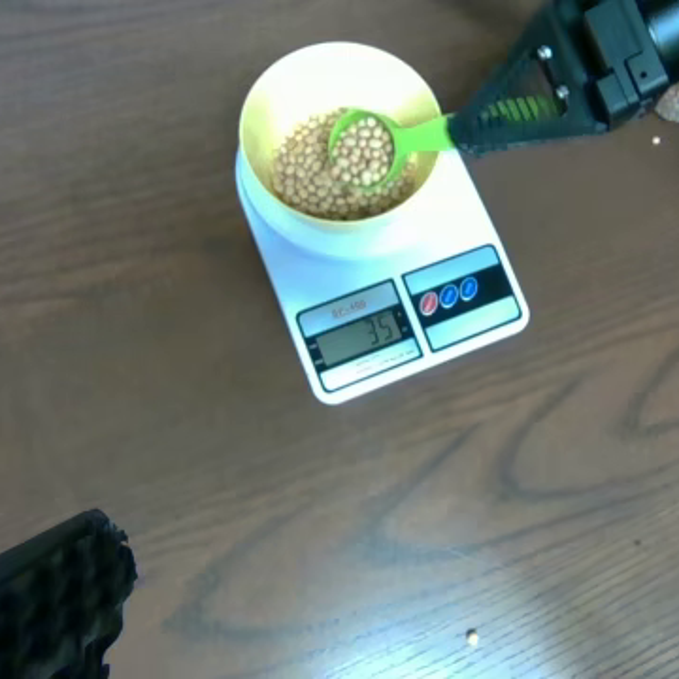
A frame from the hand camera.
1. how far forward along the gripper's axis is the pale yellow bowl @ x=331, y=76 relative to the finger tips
Approximately 342 mm
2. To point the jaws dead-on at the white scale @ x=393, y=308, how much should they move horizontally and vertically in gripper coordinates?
Left by 19 mm, down by 84 mm
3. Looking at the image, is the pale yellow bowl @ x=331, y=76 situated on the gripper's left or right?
Left
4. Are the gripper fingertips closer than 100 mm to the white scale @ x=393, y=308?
No
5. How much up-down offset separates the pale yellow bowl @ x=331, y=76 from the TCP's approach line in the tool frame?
Up by 52 mm
